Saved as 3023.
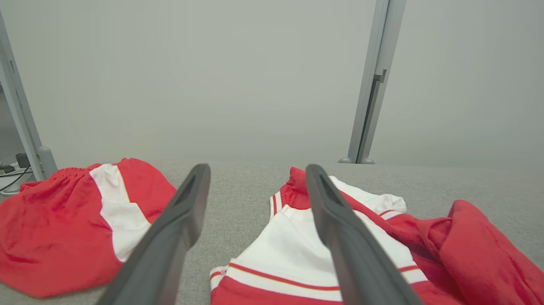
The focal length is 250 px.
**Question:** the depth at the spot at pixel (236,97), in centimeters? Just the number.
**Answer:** 68.3

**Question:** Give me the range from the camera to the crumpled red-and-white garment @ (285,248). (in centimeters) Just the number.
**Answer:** 23.6

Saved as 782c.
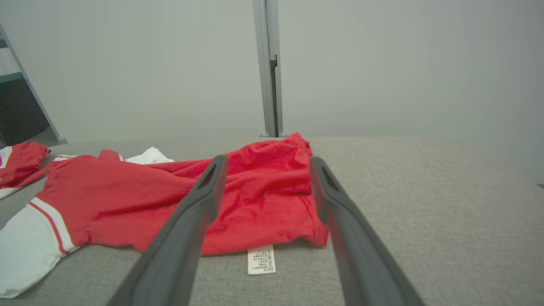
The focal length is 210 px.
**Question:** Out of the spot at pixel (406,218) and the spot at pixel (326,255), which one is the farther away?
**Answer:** spot at pixel (406,218)

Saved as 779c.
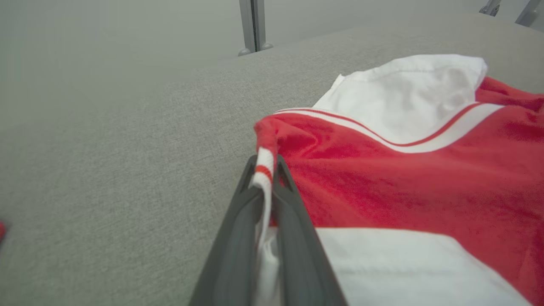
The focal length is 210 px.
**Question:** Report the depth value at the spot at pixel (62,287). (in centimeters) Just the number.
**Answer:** 11.2

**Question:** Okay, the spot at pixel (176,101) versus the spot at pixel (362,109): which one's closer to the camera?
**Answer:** spot at pixel (362,109)

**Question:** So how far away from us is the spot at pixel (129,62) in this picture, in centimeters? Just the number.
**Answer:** 47.5

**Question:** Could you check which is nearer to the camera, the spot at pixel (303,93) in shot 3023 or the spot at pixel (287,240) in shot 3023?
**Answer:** spot at pixel (287,240) in shot 3023

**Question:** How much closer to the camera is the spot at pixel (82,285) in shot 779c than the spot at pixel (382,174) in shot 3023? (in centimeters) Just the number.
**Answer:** 30.6

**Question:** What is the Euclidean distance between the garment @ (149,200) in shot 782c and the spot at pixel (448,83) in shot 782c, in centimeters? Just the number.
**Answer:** 77.4

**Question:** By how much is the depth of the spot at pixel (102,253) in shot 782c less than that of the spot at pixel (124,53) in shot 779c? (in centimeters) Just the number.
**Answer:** 25.0

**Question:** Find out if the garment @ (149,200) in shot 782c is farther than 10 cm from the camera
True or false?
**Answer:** True

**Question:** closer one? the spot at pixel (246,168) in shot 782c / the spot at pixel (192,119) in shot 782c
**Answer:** spot at pixel (246,168) in shot 782c

